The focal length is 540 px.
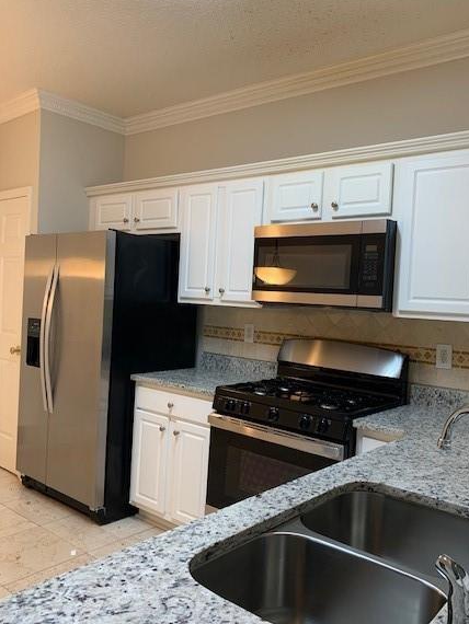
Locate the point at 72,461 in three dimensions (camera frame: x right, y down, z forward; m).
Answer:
(-0.98, 0.91, 3.29)

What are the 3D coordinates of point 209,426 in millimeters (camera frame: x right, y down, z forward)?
(-133, 617, 2936)

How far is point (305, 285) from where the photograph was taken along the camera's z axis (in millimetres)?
2753

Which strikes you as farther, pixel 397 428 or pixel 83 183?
pixel 83 183

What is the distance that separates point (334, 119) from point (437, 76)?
602 mm

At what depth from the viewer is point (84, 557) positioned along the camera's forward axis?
282 centimetres

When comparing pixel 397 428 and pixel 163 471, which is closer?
pixel 397 428

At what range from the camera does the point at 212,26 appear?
2.70 metres

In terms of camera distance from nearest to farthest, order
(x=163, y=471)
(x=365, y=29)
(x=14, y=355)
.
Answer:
(x=365, y=29) → (x=163, y=471) → (x=14, y=355)

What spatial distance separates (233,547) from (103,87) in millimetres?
3287

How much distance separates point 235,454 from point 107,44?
2299 millimetres

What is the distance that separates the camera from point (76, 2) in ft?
8.33

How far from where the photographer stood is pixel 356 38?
2788mm

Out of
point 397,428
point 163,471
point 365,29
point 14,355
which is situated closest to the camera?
point 397,428

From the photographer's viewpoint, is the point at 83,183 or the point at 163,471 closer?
the point at 163,471

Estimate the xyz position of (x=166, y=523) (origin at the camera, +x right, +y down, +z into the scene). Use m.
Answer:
(-0.41, 1.26, 3.24)

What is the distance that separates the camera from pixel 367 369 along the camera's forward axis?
288 centimetres

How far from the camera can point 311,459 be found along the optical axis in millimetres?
2445

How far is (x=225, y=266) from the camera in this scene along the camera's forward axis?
10.5ft

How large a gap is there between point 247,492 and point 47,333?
1582mm

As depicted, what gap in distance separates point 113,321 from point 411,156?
5.96 ft

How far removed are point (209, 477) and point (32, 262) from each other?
185 centimetres

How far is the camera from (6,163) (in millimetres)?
4117
